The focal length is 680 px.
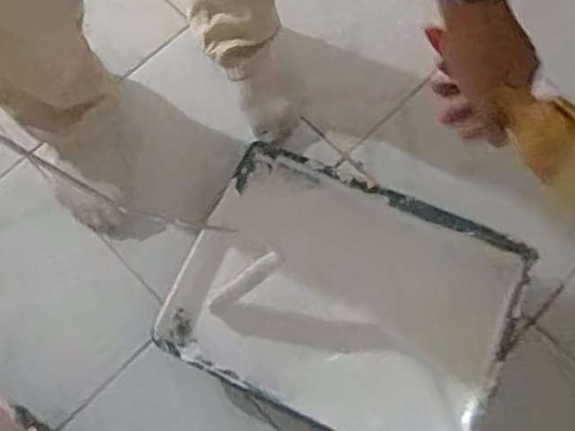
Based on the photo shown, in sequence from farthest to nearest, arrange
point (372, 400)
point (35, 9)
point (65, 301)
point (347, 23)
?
point (347, 23) > point (65, 301) > point (372, 400) > point (35, 9)

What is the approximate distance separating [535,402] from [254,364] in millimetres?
335

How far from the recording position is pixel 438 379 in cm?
76.9

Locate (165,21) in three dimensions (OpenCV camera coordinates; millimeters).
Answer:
(-189, -300, 1019)

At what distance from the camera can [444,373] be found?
2.520 ft

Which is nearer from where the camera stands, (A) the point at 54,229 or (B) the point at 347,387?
(B) the point at 347,387

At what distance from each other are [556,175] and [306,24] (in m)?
0.496

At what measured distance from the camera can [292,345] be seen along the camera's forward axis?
778mm

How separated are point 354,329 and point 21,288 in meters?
0.415

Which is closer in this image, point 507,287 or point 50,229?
point 507,287

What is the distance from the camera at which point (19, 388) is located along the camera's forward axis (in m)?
0.806

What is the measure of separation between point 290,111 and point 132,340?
0.360 meters

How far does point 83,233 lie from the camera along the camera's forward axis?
864 mm

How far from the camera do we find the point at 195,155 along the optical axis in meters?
0.865

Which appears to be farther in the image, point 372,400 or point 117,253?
point 117,253

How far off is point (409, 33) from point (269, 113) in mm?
220

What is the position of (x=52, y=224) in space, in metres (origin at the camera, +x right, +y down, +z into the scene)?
(-0.305, 0.011, 0.871)

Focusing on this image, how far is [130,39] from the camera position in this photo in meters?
1.016

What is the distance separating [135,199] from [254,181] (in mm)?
150

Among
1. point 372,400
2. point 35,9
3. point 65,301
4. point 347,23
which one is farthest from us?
point 347,23

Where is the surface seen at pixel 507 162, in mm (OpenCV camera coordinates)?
(291, -73, 918)

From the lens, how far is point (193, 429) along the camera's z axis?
80.4 cm

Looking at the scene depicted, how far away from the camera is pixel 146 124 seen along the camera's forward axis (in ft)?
2.862
